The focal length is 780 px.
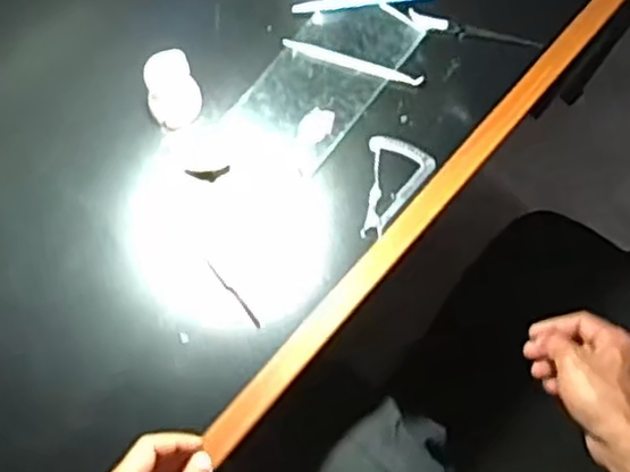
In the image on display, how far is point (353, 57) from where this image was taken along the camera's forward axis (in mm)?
764

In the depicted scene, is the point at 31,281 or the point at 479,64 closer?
the point at 31,281

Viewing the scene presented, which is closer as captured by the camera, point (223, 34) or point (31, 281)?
point (31, 281)

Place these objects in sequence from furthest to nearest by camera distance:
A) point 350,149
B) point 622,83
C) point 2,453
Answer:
point 622,83, point 350,149, point 2,453

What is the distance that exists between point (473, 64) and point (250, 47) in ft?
0.734

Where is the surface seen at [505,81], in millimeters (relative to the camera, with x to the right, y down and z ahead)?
(187, -152, 772)

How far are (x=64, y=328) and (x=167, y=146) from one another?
0.192 metres

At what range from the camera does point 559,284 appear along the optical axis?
1.158 m

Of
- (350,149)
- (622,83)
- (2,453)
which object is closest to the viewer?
(2,453)

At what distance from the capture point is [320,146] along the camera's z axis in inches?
29.06

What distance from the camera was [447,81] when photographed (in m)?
0.768

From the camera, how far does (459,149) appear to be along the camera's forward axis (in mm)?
747

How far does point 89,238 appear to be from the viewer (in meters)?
0.708

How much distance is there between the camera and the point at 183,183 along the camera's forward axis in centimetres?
72.3

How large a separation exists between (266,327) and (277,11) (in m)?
0.318

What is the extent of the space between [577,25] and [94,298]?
1.811 ft

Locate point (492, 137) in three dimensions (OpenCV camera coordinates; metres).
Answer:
(0.170, -0.095, 0.757)

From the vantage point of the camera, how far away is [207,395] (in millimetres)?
675

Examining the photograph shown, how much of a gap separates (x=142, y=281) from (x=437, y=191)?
11.18 inches

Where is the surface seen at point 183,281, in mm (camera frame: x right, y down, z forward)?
(-119, 41, 702)

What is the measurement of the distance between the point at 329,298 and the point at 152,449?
0.212 meters

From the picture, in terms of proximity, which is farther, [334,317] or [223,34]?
[223,34]

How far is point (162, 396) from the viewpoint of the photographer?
0.673 m
